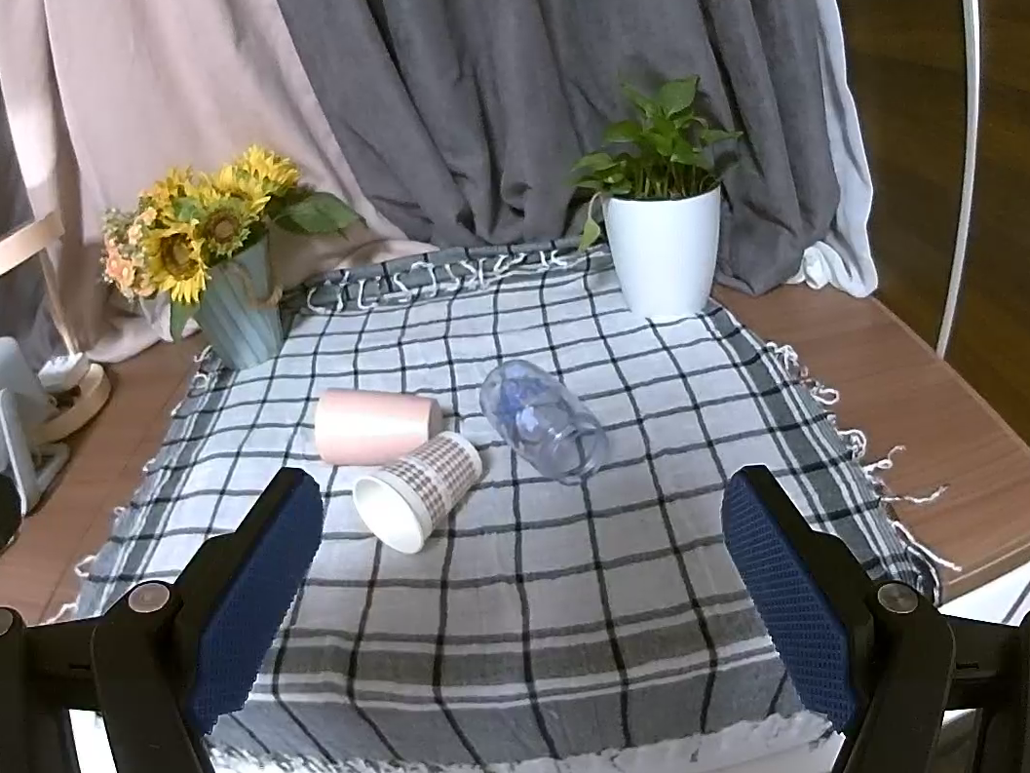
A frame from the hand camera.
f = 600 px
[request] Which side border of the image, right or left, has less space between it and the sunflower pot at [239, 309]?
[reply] left
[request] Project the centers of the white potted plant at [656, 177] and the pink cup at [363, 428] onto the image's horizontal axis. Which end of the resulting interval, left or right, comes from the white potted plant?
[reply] right
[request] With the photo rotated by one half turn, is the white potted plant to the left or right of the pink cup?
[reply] left
